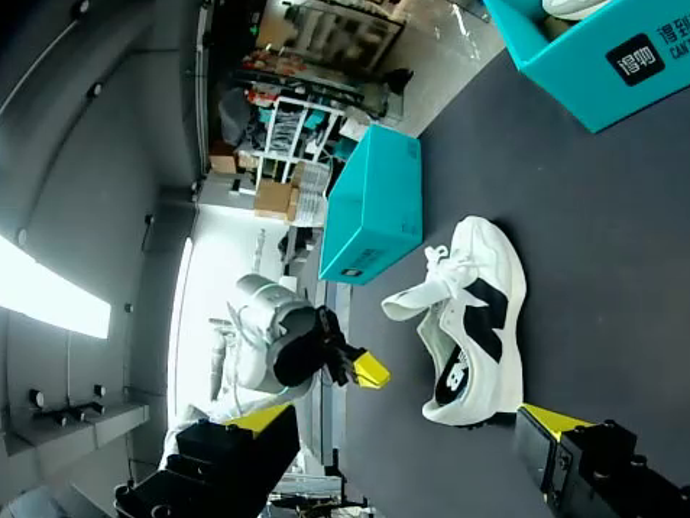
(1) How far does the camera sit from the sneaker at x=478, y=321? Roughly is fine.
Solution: 32 cm
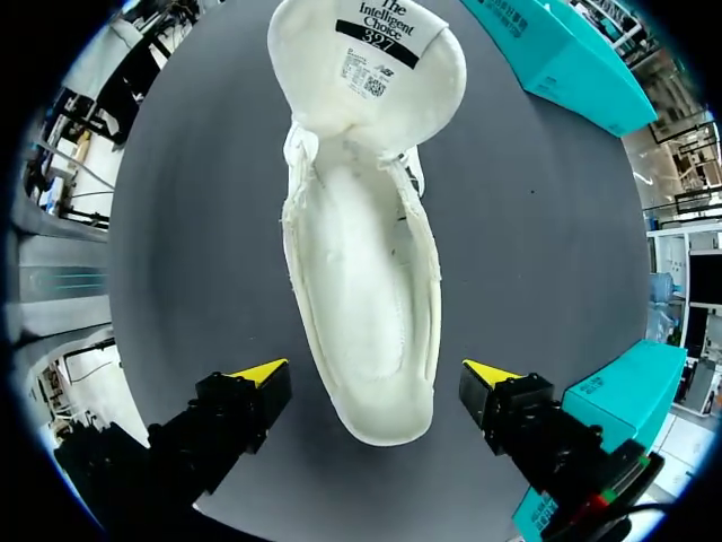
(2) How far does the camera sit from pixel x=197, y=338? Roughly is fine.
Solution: 20 cm
